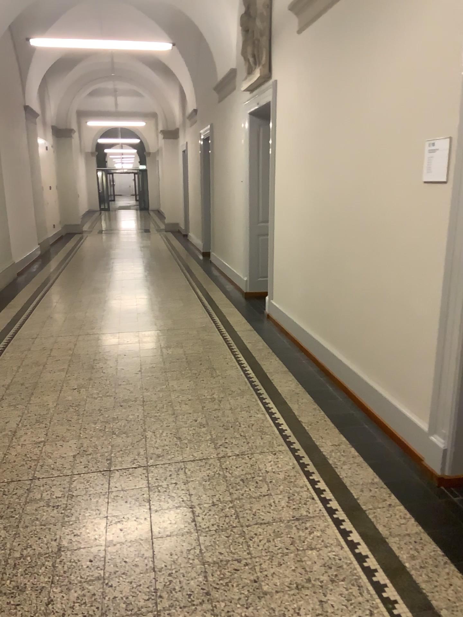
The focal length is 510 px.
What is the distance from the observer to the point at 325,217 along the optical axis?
13.5ft

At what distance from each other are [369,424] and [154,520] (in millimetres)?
1563

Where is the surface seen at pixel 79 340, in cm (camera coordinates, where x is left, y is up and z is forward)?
(147, -37, 498)

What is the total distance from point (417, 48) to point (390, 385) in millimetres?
1947

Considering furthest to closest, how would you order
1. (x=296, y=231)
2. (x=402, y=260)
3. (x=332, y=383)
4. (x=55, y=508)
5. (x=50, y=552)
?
(x=296, y=231) → (x=332, y=383) → (x=402, y=260) → (x=55, y=508) → (x=50, y=552)

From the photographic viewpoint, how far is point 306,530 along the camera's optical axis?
229cm

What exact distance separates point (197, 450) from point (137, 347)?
1.98 meters

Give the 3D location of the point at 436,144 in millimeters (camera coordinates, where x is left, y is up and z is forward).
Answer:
(-1036, 791, 2570)

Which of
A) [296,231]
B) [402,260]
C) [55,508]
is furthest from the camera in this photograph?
[296,231]

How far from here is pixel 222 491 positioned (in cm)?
259

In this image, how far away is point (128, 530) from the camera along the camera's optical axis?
7.54ft

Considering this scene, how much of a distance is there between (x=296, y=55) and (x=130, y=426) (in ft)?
11.4

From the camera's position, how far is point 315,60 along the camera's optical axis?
4.12 meters

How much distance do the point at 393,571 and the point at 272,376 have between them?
2112mm

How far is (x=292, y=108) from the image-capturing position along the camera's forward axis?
4699 mm

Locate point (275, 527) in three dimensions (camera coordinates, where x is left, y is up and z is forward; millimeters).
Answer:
(-201, -1024, 2311)

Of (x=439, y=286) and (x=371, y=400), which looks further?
(x=371, y=400)

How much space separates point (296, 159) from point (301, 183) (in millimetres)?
255

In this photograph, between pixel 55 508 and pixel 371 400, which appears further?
pixel 371 400

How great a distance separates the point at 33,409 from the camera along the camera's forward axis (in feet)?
11.5

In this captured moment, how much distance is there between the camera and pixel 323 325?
14.3 feet

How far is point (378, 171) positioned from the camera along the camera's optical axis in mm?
3199

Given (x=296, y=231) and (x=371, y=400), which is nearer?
(x=371, y=400)
